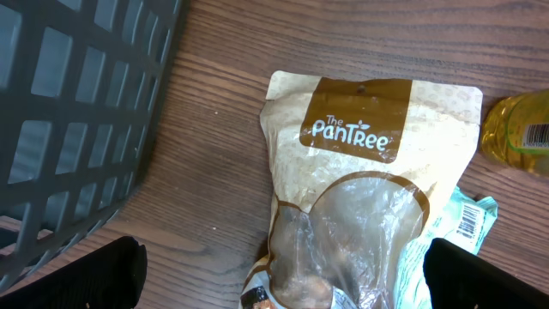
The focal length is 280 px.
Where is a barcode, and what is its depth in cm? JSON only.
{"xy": [533, 133], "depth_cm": 18.4}
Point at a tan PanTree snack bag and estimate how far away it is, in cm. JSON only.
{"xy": [372, 138], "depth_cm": 19.4}
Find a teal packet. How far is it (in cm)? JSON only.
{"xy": [461, 226], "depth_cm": 21.4}
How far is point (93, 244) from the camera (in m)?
0.268
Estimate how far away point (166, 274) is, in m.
0.264
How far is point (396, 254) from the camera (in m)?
0.187
